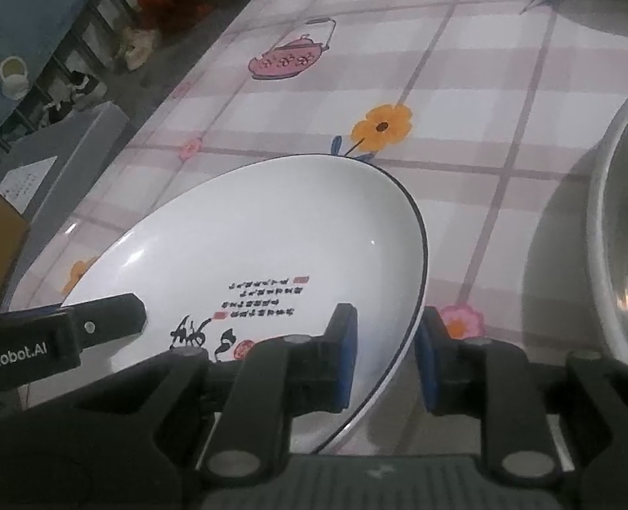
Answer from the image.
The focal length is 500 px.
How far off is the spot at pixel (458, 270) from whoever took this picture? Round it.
About 20 cm
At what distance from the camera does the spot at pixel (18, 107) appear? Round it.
About 197 cm
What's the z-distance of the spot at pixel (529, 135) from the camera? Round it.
About 22 cm
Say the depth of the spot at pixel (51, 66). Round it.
About 204 cm
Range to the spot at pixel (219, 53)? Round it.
About 44 cm
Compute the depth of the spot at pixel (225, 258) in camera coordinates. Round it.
About 24 cm
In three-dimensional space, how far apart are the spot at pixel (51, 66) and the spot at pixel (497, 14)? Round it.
About 235 cm
